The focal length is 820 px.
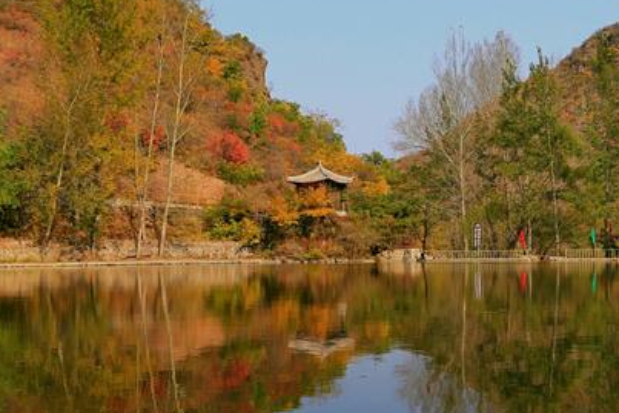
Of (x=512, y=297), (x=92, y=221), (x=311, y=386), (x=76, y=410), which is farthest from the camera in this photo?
(x=92, y=221)

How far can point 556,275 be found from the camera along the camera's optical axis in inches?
1184

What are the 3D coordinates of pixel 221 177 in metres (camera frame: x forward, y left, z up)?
(51.51, 5.39, 1.78)

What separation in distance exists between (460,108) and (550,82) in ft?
19.4

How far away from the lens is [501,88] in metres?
46.1

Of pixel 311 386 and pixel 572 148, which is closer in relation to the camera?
pixel 311 386

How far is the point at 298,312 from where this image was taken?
18.0m

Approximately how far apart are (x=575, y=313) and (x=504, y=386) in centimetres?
805

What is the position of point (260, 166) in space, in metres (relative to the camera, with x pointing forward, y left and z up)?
(53.10, 3.11, 2.53)

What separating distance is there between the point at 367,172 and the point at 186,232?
16009 millimetres

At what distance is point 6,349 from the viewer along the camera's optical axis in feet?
40.1

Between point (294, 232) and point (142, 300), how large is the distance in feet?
82.3

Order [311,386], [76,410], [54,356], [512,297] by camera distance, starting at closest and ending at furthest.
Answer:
[76,410] < [311,386] < [54,356] < [512,297]

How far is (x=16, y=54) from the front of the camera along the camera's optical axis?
57922 mm

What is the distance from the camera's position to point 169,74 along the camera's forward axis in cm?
4361

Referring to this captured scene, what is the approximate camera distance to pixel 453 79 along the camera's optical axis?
155 ft

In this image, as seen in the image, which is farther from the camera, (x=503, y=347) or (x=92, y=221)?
(x=92, y=221)

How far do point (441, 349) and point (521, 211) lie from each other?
31.5 m

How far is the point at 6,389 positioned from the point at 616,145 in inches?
1746

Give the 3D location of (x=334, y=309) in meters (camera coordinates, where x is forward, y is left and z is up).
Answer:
(18.73, -0.57, -2.36)

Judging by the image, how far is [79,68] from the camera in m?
38.8

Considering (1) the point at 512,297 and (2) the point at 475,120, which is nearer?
(1) the point at 512,297

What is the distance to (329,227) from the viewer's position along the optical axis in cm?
4566
